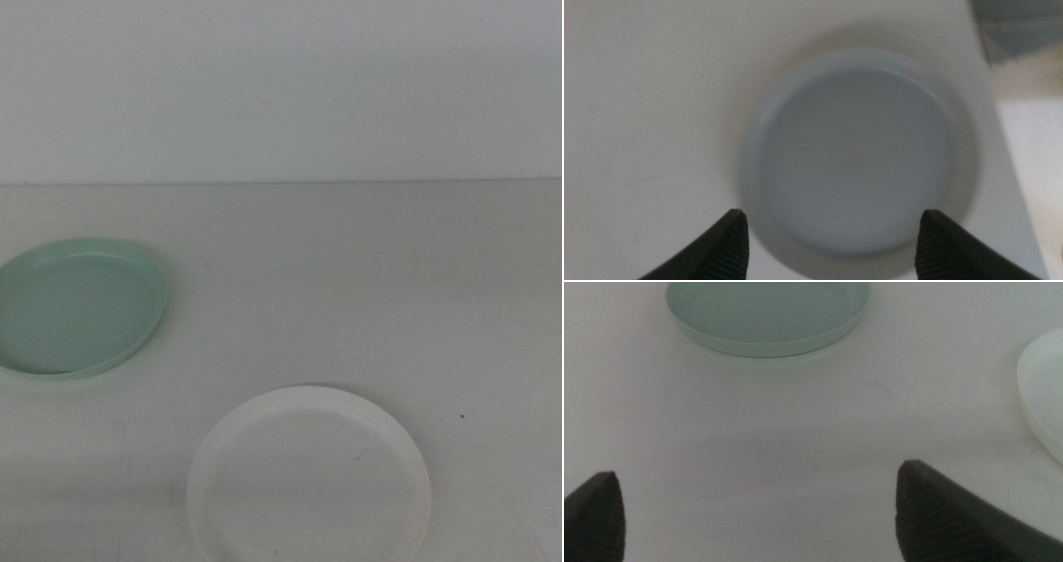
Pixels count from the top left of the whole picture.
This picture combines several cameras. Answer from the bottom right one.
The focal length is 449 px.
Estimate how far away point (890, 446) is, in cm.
28.4
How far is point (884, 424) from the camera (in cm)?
29.9
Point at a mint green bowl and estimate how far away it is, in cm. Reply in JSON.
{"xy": [769, 298], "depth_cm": 43.2}
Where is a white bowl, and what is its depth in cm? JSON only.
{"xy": [1050, 393], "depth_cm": 30.7}
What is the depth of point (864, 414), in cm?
30.8
